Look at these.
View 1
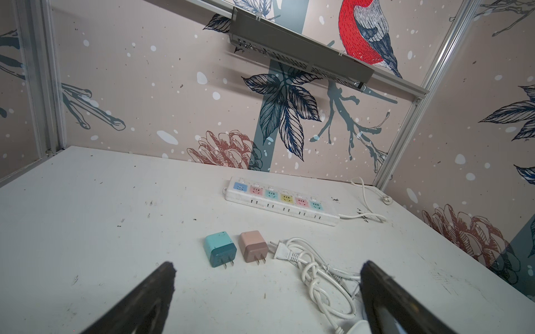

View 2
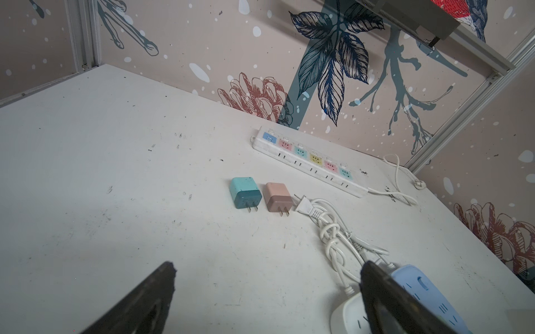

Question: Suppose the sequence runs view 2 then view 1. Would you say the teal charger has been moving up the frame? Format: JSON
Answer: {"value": "no"}

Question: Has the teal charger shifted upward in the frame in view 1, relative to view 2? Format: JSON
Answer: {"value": "no"}

